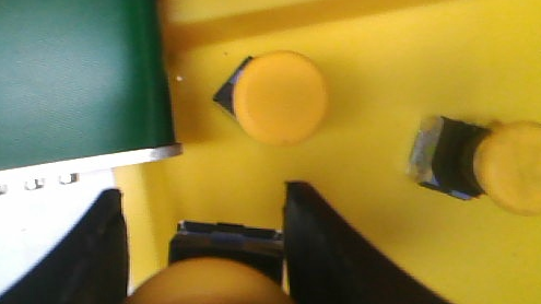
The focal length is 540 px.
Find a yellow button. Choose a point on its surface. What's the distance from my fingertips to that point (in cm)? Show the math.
Where the fingertips would meet: pixel (214, 229), depth: about 11.7 cm
Yellow button: pixel (281, 93), depth: about 20.7 cm
Forward = object depth - fingertip depth = 20.7 - 11.7 = 9.0 cm
Right of the fingertips: about 2.8 cm
Down from the fingertips: about -2.7 cm
Straight-line distance = sqrt(forward^2 + right^2 + down^2) = sqrt(9.0^2 + 2.8^2 + (-2.7)^2) = 9.8 cm
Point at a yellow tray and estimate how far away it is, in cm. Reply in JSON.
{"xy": [446, 31], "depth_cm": 29.2}
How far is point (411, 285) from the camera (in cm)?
7.5
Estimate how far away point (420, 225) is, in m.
0.283
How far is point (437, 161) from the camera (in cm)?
25.9
